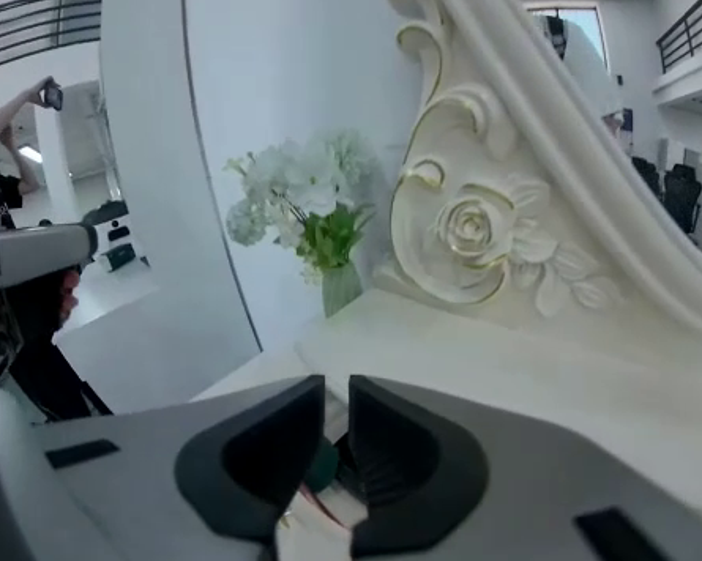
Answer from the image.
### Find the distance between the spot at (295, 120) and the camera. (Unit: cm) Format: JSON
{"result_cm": 32.0}

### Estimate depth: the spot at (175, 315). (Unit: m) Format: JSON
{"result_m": 0.644}

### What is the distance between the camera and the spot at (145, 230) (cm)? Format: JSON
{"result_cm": 51.9}

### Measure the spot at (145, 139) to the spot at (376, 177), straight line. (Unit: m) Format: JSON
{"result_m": 0.652}

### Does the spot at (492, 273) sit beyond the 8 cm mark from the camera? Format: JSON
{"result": true}

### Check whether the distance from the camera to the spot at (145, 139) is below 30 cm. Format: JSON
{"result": false}

